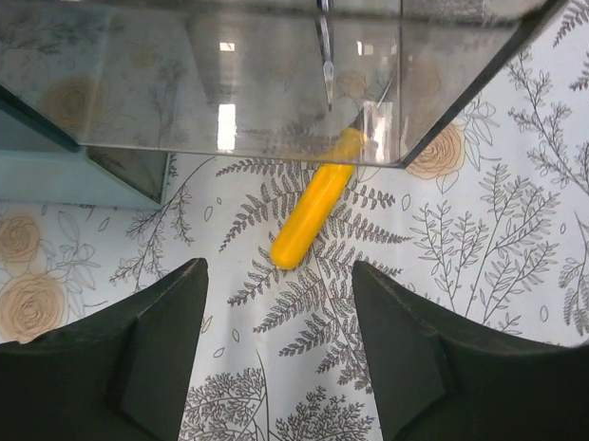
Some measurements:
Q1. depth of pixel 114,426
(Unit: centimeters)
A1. Close to 6.8 cm.

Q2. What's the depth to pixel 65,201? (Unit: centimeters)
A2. Roughly 19.7 cm.

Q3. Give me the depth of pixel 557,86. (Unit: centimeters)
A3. About 21.9 cm from the camera.

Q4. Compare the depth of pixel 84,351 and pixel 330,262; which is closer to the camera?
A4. Pretty sure it's pixel 84,351.

